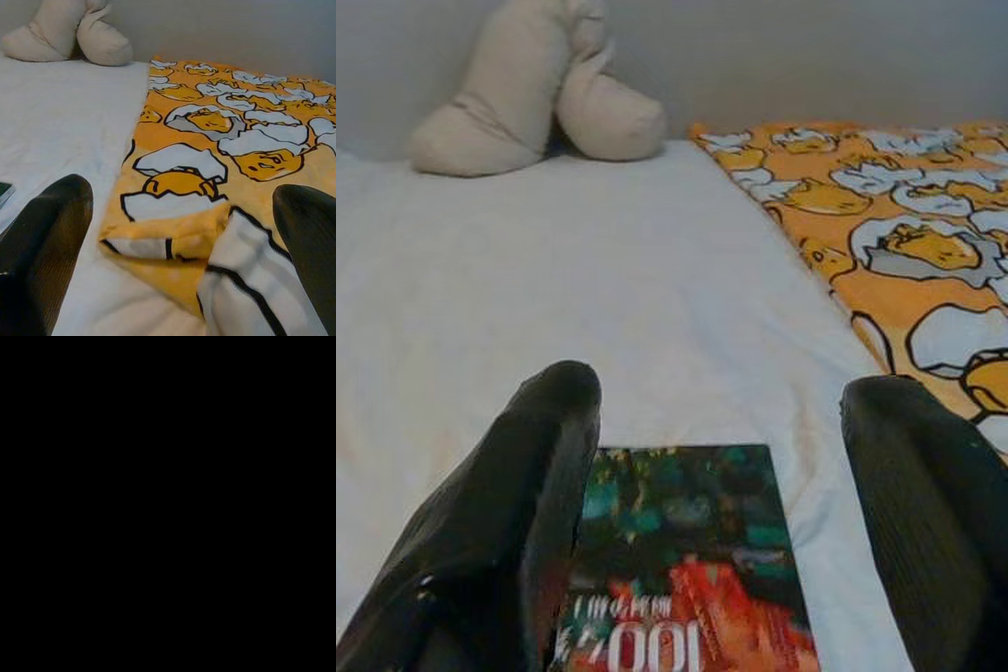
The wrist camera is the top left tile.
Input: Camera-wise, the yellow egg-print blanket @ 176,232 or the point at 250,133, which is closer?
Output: The yellow egg-print blanket @ 176,232
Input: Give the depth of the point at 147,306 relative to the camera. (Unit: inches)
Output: 10.0 inches
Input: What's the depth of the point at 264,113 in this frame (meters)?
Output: 0.744 meters
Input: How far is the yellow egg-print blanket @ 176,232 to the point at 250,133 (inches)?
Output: 16.0 inches
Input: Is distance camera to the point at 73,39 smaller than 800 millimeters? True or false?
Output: False
